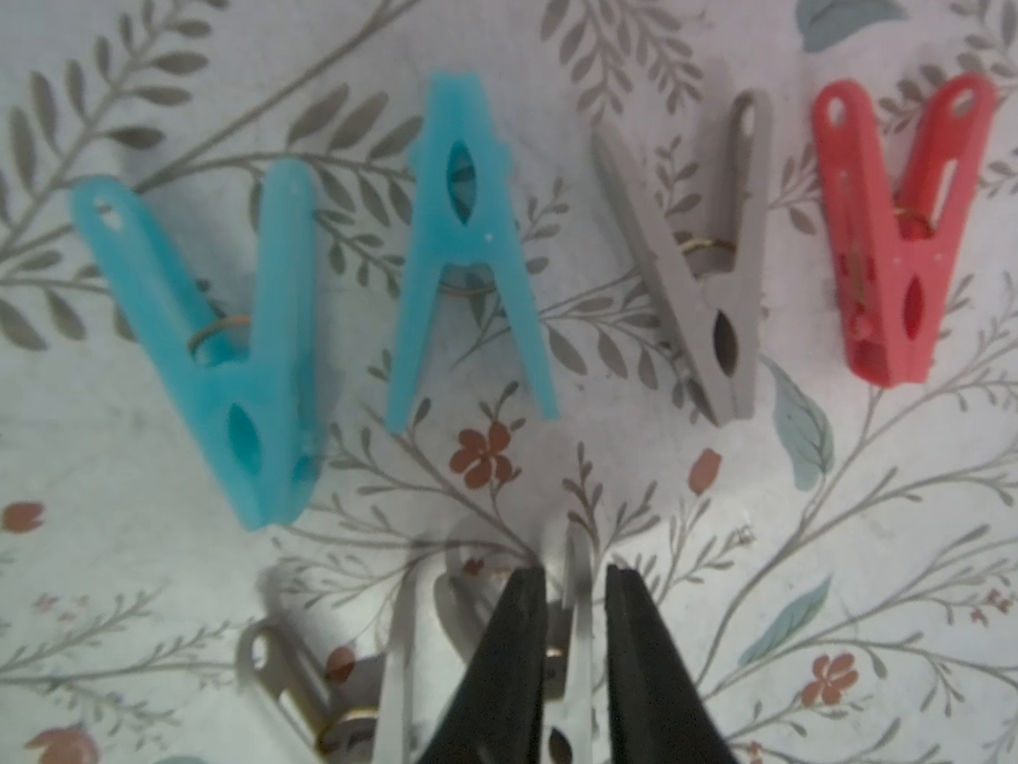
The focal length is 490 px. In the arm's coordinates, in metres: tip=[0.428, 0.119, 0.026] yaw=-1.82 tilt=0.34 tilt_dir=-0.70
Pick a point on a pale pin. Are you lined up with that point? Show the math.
Pale pin: pixel (577, 619)
Spot straight below the gripper: (569, 561)
Offset right in the image ≈ 0.001 m
Offset up in the image ≈ -0.009 m
Image right, in the arm's axes = (cos(yaw), sin(yaw)) = (cos(-1.82), sin(-1.82)) = (-0.247, -0.969)
Image up, in the arm's axes = (-sin(yaw), cos(yaw)) = (0.969, -0.247)
Move = offset right * image right + offset up * image up = 0.001 * (-0.247, -0.969) + (-0.009) * (0.969, -0.247) = (-0.009, 0.001) m
Target = tip + move = (0.428, 0.119) + (-0.009, 0.001) = (0.419, 0.120) m
Distance to move = sqrt((-0.009)^2 + 0.001^2) = 0.009 m
Lined up (within 0.02 m)? 0.009 < 0.02, so yes
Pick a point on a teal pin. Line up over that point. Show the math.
Teal pin: pixel (238, 349)
Spot straight below the gripper: (569, 561)
Offset right in the image ≈ -0.058 m
Offset up in the image ≈ 0.047 m
Image right, in the arm's axes = (cos(yaw), sin(yaw)) = (cos(-1.82), sin(-1.82)) = (-0.247, -0.969)
Image up, in the arm's axes = (-sin(yaw), cos(yaw)) = (0.969, -0.247)
Move = offset right * image right + offset up * image up = -0.058 * (-0.247, -0.969) + 0.047 * (0.969, -0.247) = (0.060, 0.045) m
Target = tip + move = (0.428, 0.119) + (0.060, 0.045) = (0.488, 0.164) m
Distance to move = sqrt(0.060^2 + 0.045^2) = 0.075 m
Lined up before moving (within 0.02 m)? 0.075 >= 0.02, so no
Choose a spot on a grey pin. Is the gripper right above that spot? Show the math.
Grey pin: pixel (717, 303)
Spot straight below the gripper: (569, 561)
Offset right in the image ≈ 0.024 m
Offset up in the image ≈ 0.055 m
Image right, in the arm's axes = (cos(yaw), sin(yaw)) = (cos(-1.82), sin(-1.82)) = (-0.247, -0.969)
Image up, in the arm's axes = (-sin(yaw), cos(yaw)) = (0.969, -0.247)
Move = offset right * image right + offset up * image up = 0.024 * (-0.247, -0.969) + 0.055 * (0.969, -0.247) = (0.047, -0.037) m
Target = tip + move = (0.428, 0.119) + (0.047, -0.037) = (0.475, 0.082) m
Distance to move = sqrt(0.047^2 + (-0.037)^2) = 0.060 m
Lined up (within 0.02 m)? 0.060 >= 0.02, so no
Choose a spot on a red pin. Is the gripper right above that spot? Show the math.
Red pin: pixel (900, 234)
Spot straight below the gripper: (569, 561)
Offset right in the image ≈ 0.064 m
Offset up in the image ≈ 0.067 m
Image right, in the arm's axes = (cos(yaw), sin(yaw)) = (cos(-1.82), sin(-1.82)) = (-0.247, -0.969)
Image up, in the arm's axes = (-sin(yaw), cos(yaw)) = (0.969, -0.247)
Move = offset right * image right + offset up * image up = 0.064 * (-0.247, -0.969) + 0.067 * (0.969, -0.247) = (0.049, -0.079) m
Target = tip + move = (0.428, 0.119) + (0.049, -0.079) = (0.477, 0.040) m
Distance to move = sqrt(0.049^2 + (-0.079)^2) = 0.093 m
Lined up (within 0.02 m)? 0.093 >= 0.02, so no
